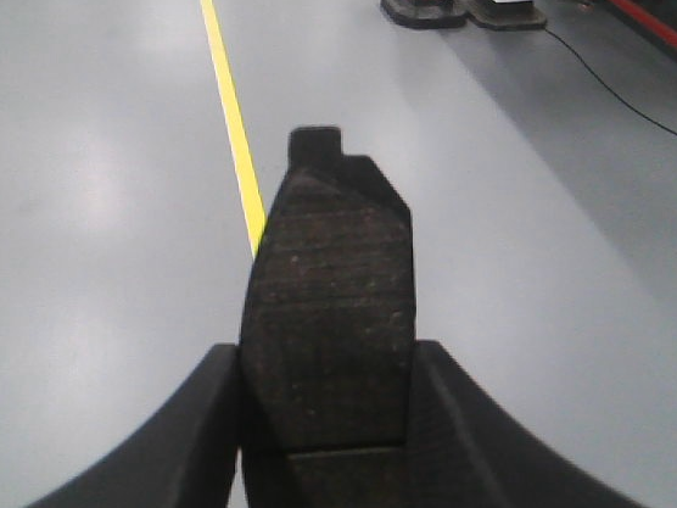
Q: Which one is more in the foreground, pixel 252,74 or pixel 186,233?
A: Pixel 186,233
Q: What's the z-distance of pixel 616,230 from the camera? Measure in feet.
A: 6 feet
Q: Depth check: is pixel 67,502 in front of pixel 421,111 from the camera's point of view?
A: Yes
Q: How far would I have to move to get from pixel 67,502 to pixel 252,74 in a straight line? Measure in feet.
A: 8 feet
Q: Depth reading at pixel 56,256? Measure in feet.
A: 5 feet
